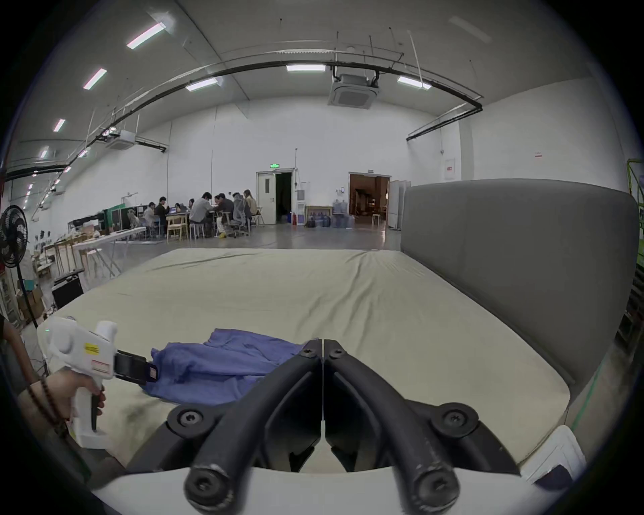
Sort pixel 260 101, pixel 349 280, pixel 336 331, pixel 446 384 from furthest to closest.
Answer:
pixel 260 101 > pixel 349 280 > pixel 336 331 > pixel 446 384

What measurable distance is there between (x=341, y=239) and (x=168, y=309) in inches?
169.53

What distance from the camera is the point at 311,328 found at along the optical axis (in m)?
0.52

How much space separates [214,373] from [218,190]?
7876mm

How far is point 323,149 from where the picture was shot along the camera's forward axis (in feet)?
20.90

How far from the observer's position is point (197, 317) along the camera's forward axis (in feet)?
1.72

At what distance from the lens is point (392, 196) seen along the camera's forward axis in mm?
6509

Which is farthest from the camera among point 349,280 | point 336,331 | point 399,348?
point 349,280

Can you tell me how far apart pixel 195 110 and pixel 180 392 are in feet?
32.05

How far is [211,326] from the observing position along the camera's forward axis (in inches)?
19.31

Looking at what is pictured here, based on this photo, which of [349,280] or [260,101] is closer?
[349,280]

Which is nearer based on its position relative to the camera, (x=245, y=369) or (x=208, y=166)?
(x=245, y=369)

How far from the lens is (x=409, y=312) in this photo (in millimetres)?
592

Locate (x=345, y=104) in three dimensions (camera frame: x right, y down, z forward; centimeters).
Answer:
(55.6, -353.8, 345.1)

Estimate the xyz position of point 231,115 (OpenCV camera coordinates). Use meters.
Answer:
(-3.602, -5.696, 5.676)

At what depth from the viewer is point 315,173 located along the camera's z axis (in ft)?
21.71

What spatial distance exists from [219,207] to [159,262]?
378.8 centimetres

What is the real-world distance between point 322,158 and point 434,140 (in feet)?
16.66

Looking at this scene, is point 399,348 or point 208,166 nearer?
point 399,348

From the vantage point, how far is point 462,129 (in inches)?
195.72

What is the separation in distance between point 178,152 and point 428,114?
10.92 meters

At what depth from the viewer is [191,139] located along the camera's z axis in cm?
577.5

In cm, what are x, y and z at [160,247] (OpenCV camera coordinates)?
(-390.4, -23.6, 351.4)
